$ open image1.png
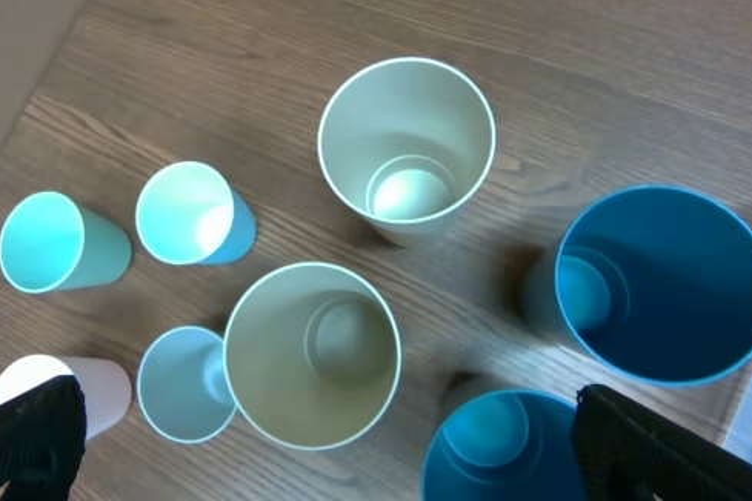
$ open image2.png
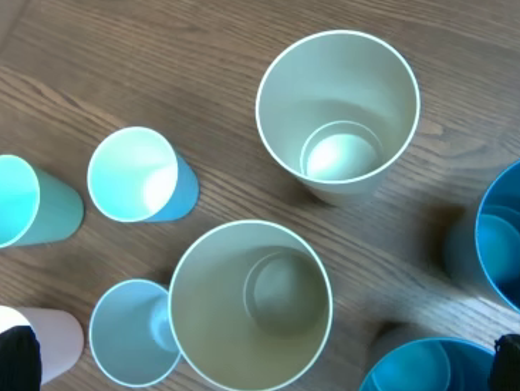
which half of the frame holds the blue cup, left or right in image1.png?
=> Right
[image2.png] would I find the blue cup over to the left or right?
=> Left
